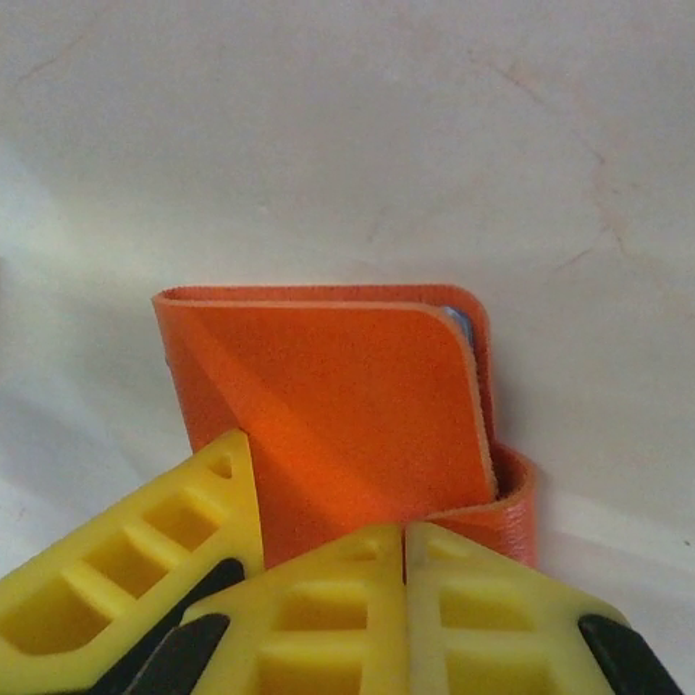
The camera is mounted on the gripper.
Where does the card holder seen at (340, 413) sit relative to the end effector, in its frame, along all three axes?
Left: 1.2cm; up: 1.4cm; forward: 2.0cm.
